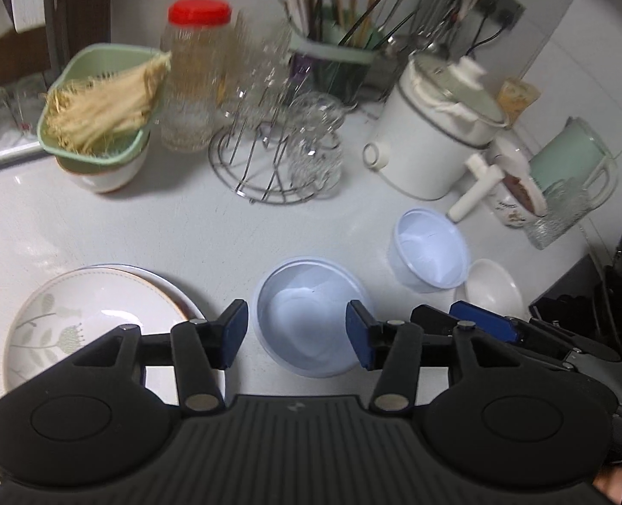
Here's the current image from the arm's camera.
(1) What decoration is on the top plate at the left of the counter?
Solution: It has a grey-green leafy plant design.
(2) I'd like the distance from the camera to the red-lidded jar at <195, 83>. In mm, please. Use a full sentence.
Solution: The range from the camera to the red-lidded jar at <195, 83> is 324mm.
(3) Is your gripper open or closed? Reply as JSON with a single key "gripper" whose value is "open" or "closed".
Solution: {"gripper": "open"}
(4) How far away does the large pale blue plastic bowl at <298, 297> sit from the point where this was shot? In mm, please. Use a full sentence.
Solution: The camera is separated from the large pale blue plastic bowl at <298, 297> by 343mm.
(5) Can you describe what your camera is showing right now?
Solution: I see a white kitchen counter with plates, bowls, glasses on a wire rack, a white lidded pot, a red-lidded jar and a green basket, with my black gripper in the foreground.
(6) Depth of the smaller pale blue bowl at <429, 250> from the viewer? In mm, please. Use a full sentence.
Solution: Relative to the camera, the smaller pale blue bowl at <429, 250> sits at a depth of 440mm.
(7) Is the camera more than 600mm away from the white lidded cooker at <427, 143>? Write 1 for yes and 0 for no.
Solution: 0
